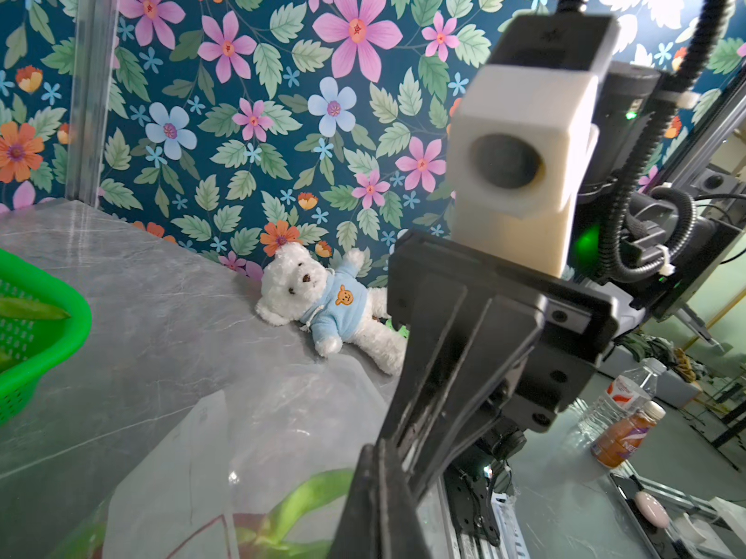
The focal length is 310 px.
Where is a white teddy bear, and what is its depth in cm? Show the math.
Pixel: (310, 294)
Opposite edges: (323, 355), (352, 249)
Apparent size = sqrt((352 - 323)^2 + (355 - 249)^2) = 110 px
Real size ≈ 21.1 cm
Depth = focal length * real size / apparent size = 310 * 21.1 / 110 = 59.5 cm
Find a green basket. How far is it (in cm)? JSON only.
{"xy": [18, 280], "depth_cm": 29.2}
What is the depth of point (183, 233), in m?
0.662
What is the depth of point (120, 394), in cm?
35.1
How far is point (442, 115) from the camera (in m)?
0.586
